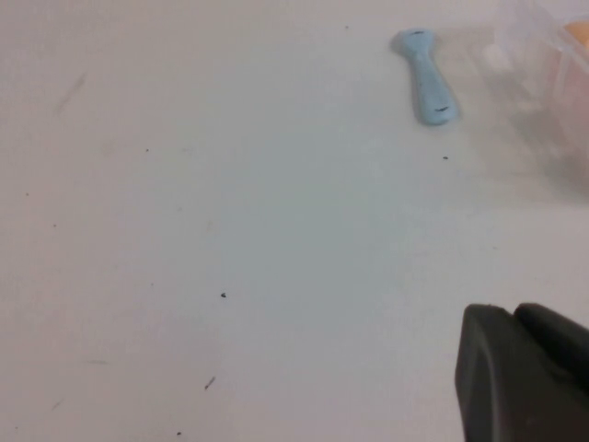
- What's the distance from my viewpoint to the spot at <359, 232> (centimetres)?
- That's 32 centimetres.
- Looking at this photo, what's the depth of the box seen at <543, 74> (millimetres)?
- Close to 390 millimetres.
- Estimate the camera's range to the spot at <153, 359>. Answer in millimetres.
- Its depth is about 276 millimetres.
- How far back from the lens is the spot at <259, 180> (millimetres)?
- About 365 millimetres.
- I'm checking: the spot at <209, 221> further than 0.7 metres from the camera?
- No.
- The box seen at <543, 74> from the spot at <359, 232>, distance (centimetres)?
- Somewhere around 19 centimetres.
